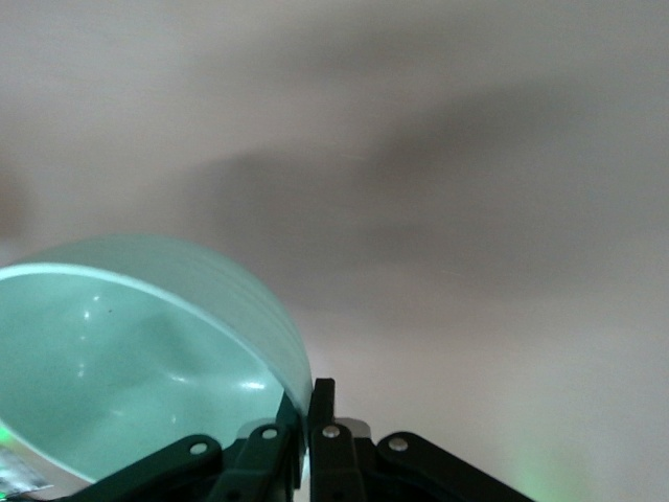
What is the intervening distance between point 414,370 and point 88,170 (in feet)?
1.027

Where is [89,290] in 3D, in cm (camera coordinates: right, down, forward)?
(-10.3, 1.6, 16.7)

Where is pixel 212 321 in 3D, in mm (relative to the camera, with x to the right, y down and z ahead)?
(-34, 19, 110)

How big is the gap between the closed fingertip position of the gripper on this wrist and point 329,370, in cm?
21.8

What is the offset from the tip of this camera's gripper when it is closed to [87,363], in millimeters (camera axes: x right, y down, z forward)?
(-97, -12, 9)

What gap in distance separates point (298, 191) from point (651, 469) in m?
0.361

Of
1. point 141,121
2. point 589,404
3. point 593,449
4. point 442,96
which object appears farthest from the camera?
point 593,449

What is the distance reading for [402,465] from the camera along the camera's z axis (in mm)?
101

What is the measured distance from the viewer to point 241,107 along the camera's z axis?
0.821 ft

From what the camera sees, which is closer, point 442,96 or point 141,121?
point 442,96

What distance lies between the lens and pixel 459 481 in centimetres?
9.3

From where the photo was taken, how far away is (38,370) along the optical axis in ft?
0.519

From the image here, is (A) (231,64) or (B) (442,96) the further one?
(A) (231,64)

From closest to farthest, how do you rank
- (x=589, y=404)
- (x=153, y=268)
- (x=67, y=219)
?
1. (x=153, y=268)
2. (x=589, y=404)
3. (x=67, y=219)

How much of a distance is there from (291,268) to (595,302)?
212 millimetres

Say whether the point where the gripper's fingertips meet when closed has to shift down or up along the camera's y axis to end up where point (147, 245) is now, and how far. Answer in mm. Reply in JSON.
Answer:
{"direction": "up", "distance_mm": 62}

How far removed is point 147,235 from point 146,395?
3.56 inches

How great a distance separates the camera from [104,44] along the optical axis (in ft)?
0.827

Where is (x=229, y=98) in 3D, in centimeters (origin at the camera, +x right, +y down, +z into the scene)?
(-6.7, -9.5, 24.9)

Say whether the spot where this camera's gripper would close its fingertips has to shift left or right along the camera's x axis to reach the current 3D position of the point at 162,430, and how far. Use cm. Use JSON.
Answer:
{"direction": "left", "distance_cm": 6.8}

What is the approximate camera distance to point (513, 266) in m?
0.262

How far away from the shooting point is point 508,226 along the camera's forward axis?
0.247 meters

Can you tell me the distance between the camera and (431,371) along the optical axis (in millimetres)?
339

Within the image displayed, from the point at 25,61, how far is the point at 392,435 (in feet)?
1.106

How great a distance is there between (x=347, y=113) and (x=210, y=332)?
0.142 m

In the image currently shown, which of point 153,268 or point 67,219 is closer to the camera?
point 153,268

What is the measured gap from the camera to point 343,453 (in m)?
0.105
